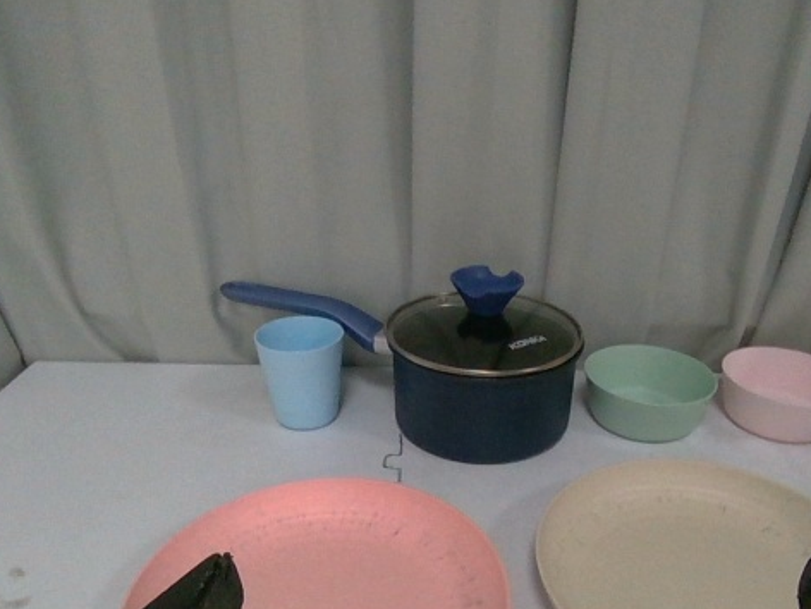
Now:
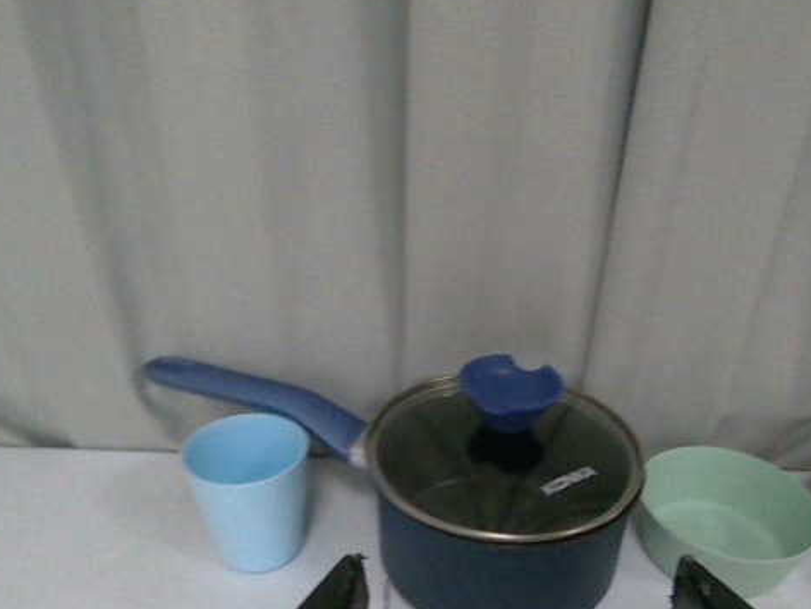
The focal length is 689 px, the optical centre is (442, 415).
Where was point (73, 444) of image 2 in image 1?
[157, 359]
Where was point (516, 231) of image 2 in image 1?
[489, 178]
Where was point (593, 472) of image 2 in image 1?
[545, 339]
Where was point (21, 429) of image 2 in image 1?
[119, 346]
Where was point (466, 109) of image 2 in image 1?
[452, 91]
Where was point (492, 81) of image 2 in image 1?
[469, 71]
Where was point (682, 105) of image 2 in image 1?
[599, 85]
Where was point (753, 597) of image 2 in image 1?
[668, 442]
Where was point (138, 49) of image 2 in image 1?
[230, 53]
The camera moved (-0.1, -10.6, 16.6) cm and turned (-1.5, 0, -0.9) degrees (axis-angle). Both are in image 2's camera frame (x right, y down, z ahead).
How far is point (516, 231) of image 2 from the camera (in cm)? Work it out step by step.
Same point in image 1: (489, 178)
Lens distortion: small
Corrected for the turn = (489, 178) rotated by (1.5, 0, 0.9) degrees = (493, 158)
Disparity in y = 158 - 231 = -73 px
Pixels from centre = 158 - 415 = -257 px
Depth = (focal length * move down - pixels from centre * move ahead) / disparity = (689 * (-10.6) - (-257) * 16.6) / (-73) = (-7303.4 - (-4266.2)) / (-73) = -3037.2 / (-73) = 41.6 cm
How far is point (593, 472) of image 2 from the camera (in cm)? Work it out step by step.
Same point in image 1: (545, 339)
Lens distortion: small
Corrected for the turn = (545, 339) rotated by (1.5, 0, 0.9) degrees = (547, 322)
Disparity in y = 322 - 472 = -150 px
Pixels from centre = 322 - 415 = -93 px
Depth = (focal length * move down - pixels from centre * move ahead) / disparity = (689 * (-10.6) - (-93) * 16.6) / (-150) = (-7303.4 - (-1543.8)) / (-150) = -5759.6 / (-150) = 38.4 cm
